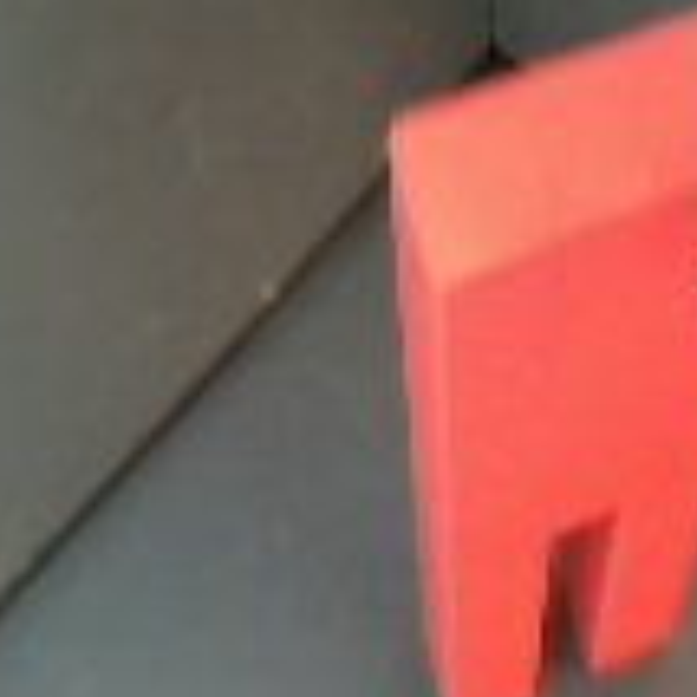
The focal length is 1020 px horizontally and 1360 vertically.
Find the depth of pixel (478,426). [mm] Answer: 169mm
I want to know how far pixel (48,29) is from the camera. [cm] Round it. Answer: 29cm
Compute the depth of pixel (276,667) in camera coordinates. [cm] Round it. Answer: 28cm
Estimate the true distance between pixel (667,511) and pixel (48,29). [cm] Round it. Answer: 19cm
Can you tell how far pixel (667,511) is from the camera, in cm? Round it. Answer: 22cm
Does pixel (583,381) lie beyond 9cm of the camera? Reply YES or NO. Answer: YES
